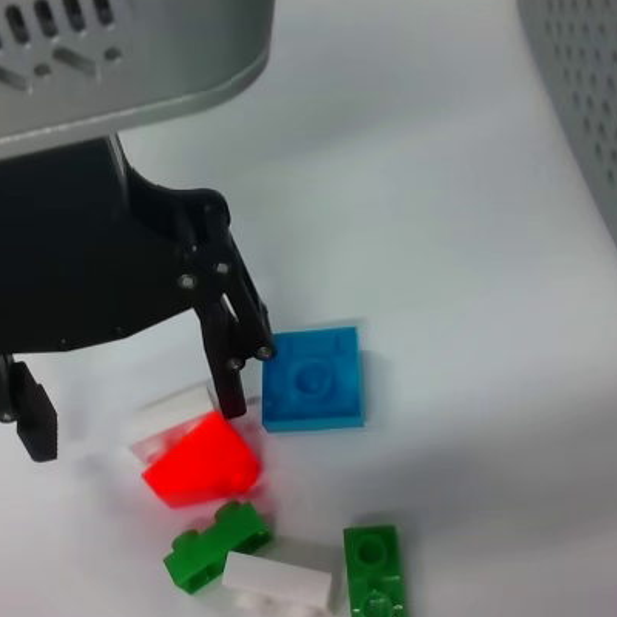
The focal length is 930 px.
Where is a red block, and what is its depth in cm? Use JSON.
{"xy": [209, 465], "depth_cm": 28.9}
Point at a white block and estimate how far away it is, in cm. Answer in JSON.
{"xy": [270, 586], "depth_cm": 26.7}
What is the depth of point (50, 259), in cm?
21.6
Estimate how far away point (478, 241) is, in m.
0.315
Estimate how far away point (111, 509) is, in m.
0.303
